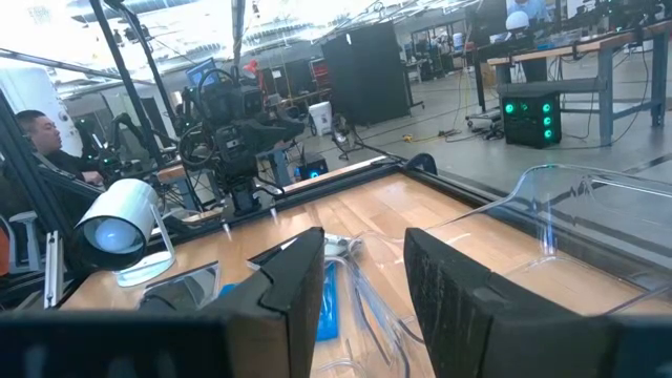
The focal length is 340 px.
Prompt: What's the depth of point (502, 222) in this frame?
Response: 0.48 meters

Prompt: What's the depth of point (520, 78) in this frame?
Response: 3.49 meters

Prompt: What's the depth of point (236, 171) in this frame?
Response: 0.71 meters

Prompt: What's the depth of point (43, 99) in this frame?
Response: 2.83 meters

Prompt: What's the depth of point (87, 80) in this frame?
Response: 3.58 meters

